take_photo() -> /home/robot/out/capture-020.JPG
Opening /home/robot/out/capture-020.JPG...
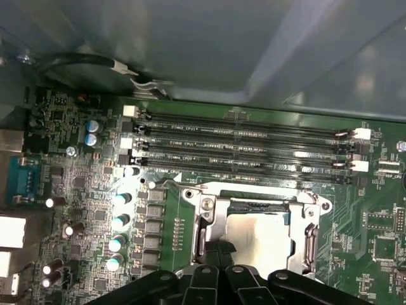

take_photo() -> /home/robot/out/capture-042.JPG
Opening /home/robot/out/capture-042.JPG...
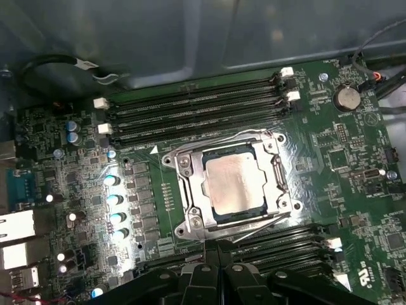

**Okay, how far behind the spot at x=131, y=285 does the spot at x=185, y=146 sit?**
0.105 m.

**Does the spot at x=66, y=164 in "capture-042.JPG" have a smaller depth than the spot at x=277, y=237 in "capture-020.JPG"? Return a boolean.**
False

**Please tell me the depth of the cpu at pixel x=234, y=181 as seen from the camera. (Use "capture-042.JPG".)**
0.193 m.

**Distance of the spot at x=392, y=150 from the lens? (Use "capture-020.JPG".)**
0.175 m.

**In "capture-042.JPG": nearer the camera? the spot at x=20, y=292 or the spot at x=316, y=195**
The spot at x=20, y=292.

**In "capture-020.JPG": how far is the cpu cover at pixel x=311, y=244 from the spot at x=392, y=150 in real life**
0.088 m.

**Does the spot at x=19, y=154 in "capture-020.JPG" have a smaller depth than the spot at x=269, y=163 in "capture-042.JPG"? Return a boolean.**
True

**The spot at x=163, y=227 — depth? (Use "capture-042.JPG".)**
0.192 m.

